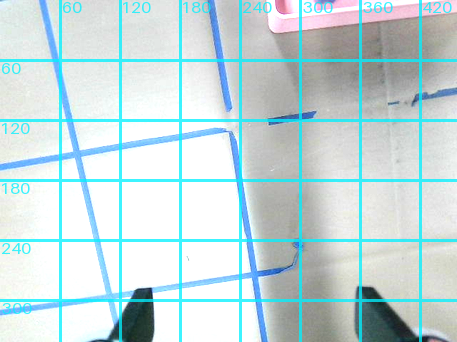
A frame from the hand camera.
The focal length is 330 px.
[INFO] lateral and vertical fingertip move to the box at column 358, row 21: right by 6.4 inches, up by 9.1 inches
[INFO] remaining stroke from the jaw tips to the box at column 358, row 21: 12.4 inches
